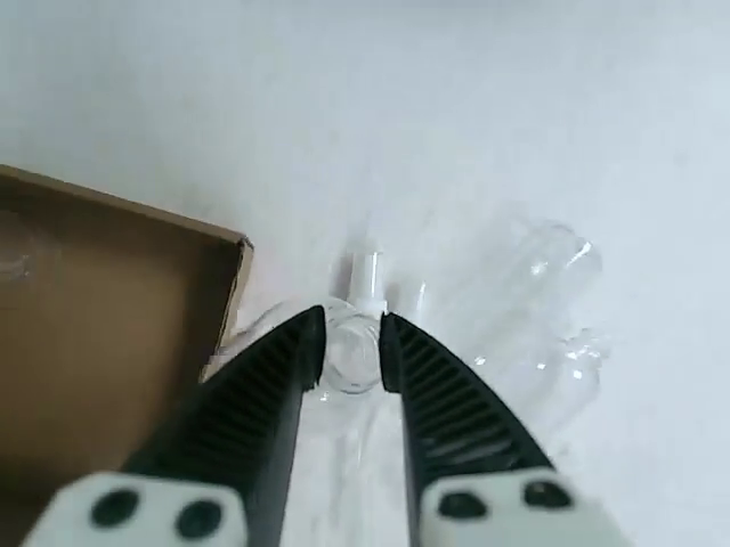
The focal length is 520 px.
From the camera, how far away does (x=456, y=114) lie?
288 millimetres

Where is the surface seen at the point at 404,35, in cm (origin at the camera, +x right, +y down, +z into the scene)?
(2.6, -12.9, 28.9)

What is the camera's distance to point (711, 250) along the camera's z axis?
0.979ft

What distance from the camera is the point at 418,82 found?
11.32 inches

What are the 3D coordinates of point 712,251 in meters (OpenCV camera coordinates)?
(0.203, -0.010, 0.298)

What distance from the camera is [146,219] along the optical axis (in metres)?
0.264

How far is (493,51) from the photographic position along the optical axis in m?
0.293

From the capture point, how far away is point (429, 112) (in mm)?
287

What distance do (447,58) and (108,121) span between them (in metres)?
0.185

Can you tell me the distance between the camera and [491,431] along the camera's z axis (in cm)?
9.3

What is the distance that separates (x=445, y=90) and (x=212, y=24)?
0.429ft

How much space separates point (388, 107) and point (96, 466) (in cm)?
23.7

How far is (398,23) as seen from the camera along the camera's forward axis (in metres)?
0.289

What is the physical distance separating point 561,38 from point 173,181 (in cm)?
23.2

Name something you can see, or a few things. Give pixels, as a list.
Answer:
- clear bottle (348, 362)

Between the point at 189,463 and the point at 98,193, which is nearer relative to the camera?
the point at 189,463

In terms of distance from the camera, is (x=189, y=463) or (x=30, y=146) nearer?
(x=189, y=463)
